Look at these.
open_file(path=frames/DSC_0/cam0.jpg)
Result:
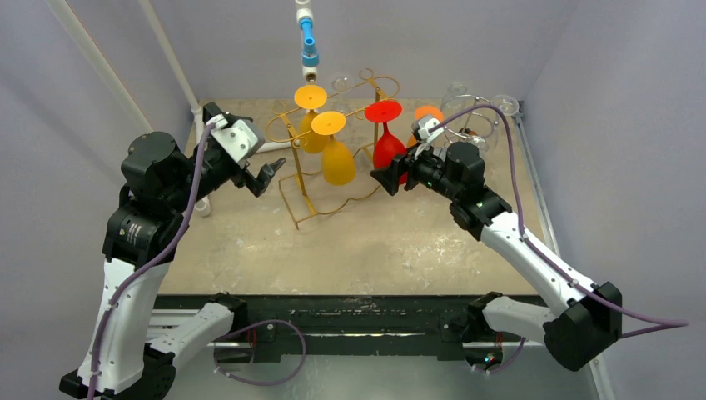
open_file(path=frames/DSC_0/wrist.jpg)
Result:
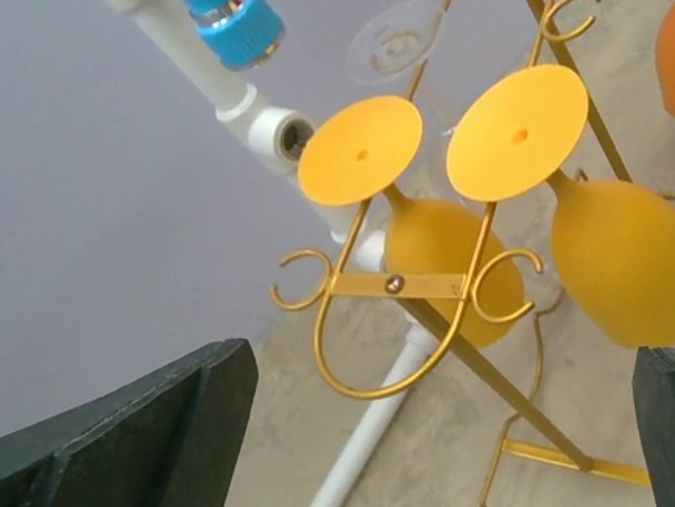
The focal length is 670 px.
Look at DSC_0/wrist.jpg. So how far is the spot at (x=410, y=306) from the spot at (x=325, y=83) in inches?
18.4 inches.
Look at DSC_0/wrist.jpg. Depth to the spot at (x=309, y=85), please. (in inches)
28.4 inches.
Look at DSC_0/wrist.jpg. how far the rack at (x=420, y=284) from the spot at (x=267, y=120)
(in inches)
8.3 inches.
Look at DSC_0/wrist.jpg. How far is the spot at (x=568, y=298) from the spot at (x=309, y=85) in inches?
13.7 inches.
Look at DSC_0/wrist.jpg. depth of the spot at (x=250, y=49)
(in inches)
13.7 inches.
